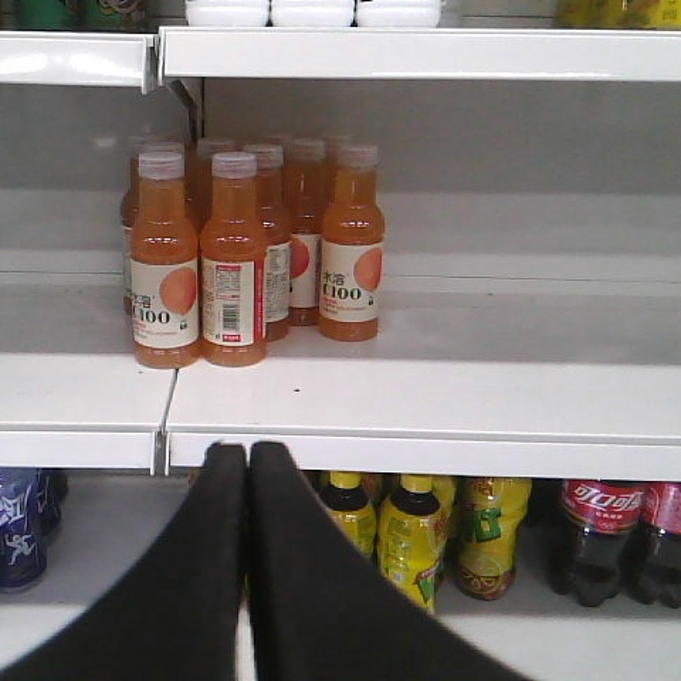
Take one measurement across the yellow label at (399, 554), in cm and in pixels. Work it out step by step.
True size ≈ 5.8 cm
Edge pixels: (378, 553), (439, 557)
Apparent size = √((439 - 378)² + (557 - 553)²) = 61 px
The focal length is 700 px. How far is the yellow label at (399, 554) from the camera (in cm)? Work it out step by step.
Depth = focal length × true size / apparent size = 700 × 5.8 / 61 = 66.6 cm
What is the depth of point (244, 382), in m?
0.643
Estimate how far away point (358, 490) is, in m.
0.683
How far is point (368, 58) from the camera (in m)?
0.452
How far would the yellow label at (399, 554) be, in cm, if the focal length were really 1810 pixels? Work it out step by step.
Depth = focal length × true size / apparent size = 1810 × 5.8 / 61 = 172.1 cm
